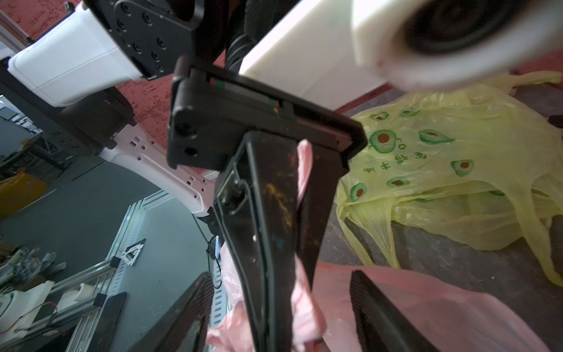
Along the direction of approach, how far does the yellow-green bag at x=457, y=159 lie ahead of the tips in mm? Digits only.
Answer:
280
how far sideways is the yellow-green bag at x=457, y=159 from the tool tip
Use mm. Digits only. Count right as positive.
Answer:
332
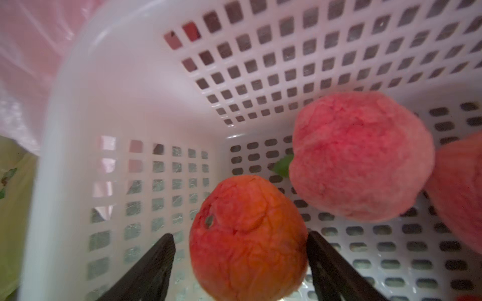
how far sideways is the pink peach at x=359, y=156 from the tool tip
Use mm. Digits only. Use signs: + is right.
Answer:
51
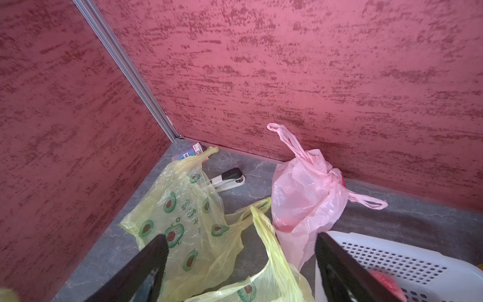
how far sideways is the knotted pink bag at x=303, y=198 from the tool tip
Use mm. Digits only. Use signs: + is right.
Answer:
144
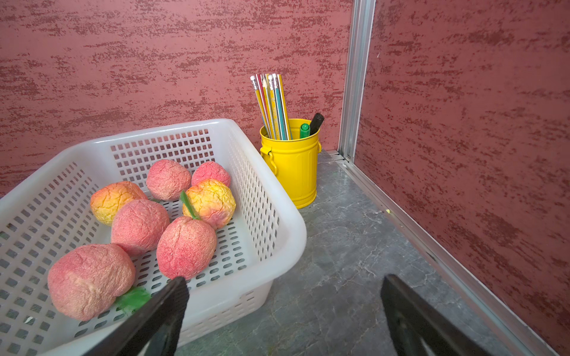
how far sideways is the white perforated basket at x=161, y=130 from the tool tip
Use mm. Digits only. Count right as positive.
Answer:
-217
